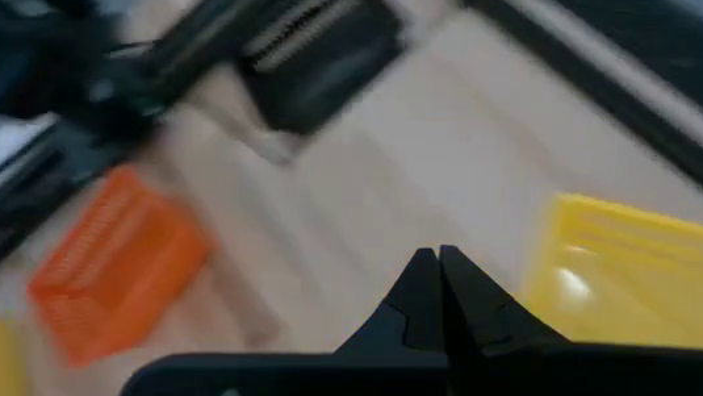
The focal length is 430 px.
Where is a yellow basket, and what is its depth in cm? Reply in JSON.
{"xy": [644, 278], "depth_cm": 25.7}
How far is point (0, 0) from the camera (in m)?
0.357
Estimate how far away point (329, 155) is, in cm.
34.6
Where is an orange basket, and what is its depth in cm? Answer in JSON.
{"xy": [128, 258], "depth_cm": 43.7}
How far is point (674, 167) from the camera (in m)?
0.272
